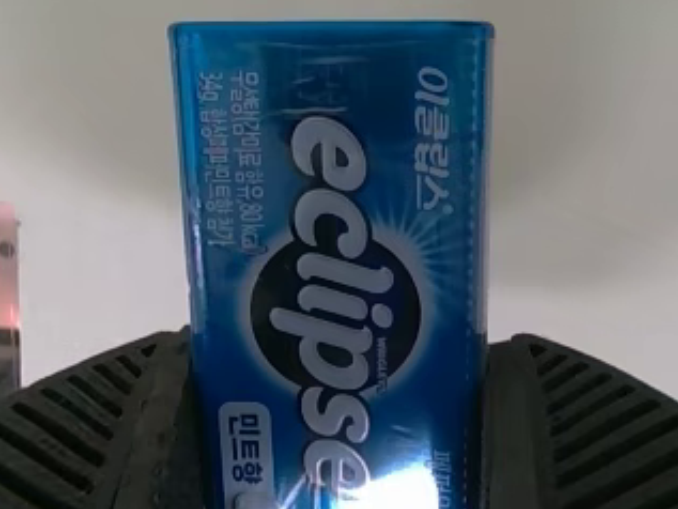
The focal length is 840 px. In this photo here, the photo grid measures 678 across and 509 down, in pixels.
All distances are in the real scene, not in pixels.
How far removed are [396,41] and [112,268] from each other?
0.341 feet

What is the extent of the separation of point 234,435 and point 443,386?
0.03 metres

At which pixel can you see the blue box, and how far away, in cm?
(336, 306), 10.3 cm

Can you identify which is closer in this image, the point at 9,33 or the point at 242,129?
the point at 242,129

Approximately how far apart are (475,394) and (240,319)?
0.03 m

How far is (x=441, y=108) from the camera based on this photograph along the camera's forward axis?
0.10 metres

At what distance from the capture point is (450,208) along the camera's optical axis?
10.0cm

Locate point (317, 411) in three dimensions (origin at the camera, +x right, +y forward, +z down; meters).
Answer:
(-0.003, 0.105, 0.020)

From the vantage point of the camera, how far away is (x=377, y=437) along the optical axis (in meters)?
0.10

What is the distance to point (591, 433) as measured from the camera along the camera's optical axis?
0.299 feet

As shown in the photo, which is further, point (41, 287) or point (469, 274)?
point (41, 287)

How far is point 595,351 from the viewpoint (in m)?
0.18

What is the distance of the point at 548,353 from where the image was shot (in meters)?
0.11

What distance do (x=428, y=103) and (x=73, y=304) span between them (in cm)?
11.2

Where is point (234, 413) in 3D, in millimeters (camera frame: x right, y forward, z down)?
(-13, 106, 20)

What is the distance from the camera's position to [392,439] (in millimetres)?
105

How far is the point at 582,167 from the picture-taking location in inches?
6.72
